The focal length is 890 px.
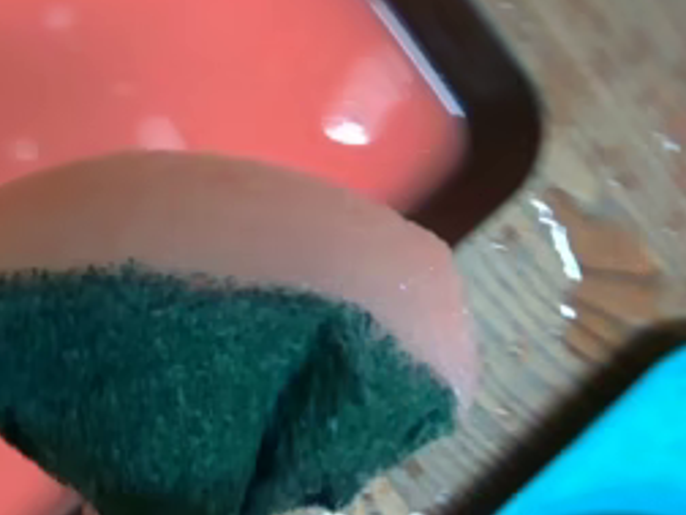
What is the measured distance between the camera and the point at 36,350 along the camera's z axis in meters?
0.08

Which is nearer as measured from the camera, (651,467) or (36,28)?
(36,28)

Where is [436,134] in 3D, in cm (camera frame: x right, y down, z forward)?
(2.9, -4.0, 29.7)

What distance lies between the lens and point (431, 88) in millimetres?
295

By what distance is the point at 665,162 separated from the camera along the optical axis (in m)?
0.34

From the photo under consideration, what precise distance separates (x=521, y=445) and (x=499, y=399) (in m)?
0.02

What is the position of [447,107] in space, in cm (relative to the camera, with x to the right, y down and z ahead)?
(3.2, -4.9, 29.7)

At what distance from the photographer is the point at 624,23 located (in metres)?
0.33

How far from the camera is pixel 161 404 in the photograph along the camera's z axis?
75 mm

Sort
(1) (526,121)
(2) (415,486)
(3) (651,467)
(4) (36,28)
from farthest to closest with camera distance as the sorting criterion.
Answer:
(3) (651,467)
(2) (415,486)
(1) (526,121)
(4) (36,28)

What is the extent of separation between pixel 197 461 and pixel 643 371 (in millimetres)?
290

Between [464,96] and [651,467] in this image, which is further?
[651,467]

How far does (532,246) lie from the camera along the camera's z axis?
321mm

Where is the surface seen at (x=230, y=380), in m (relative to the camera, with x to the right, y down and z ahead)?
(-0.010, 0.011, 0.078)

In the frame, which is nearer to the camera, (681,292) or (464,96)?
(464,96)

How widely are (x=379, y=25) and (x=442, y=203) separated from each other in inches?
2.35

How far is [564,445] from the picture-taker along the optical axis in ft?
1.09

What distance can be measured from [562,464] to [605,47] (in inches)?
5.62

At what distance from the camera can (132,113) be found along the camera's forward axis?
26.4 cm

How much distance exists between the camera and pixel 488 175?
0.28 metres

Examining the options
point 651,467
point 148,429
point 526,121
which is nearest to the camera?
point 148,429

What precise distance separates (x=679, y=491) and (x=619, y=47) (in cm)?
15.9

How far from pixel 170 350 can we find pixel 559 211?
263 mm
